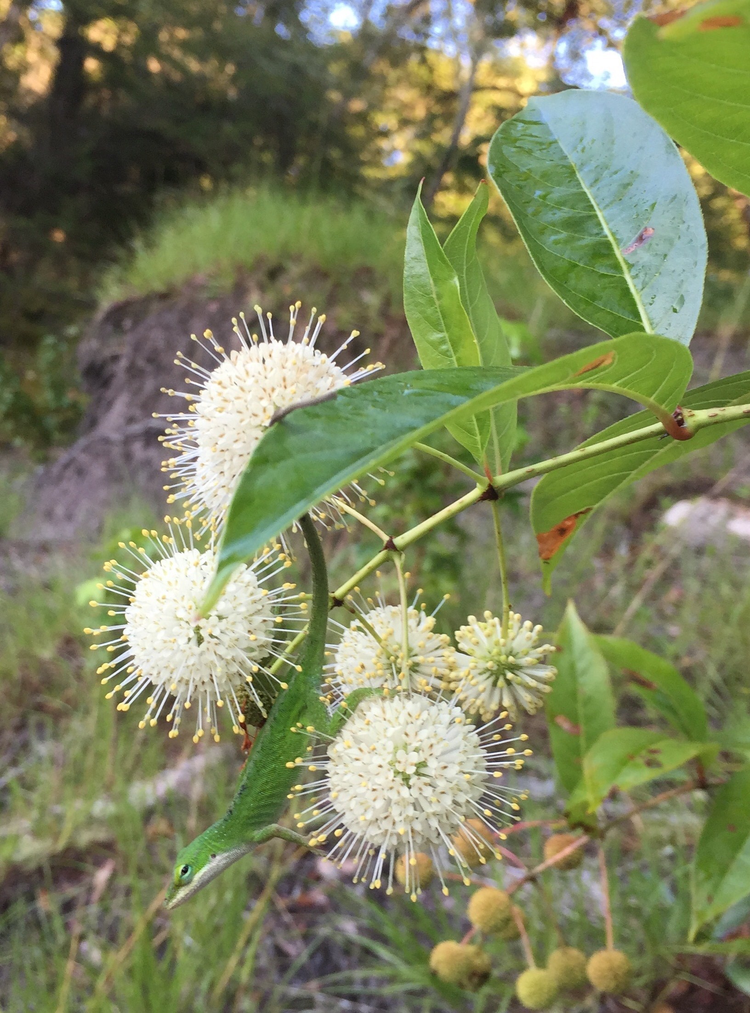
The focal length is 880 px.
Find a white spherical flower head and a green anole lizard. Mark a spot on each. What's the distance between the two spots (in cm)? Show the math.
White spherical flower head: at (408, 786), depth ≈ 11.9 cm
Green anole lizard: at (269, 755), depth ≈ 12.4 cm
Offset in the image plane ≈ 2.0 cm
Depth offset = 12.4 − 11.9 = 0.5 cm
Total distance = √(offset in the image plane² + depth offset²) = √(2.0² + 0.5²) = 2.1 cm
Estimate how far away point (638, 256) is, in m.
0.11
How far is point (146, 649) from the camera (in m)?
0.13
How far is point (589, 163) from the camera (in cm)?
11.9
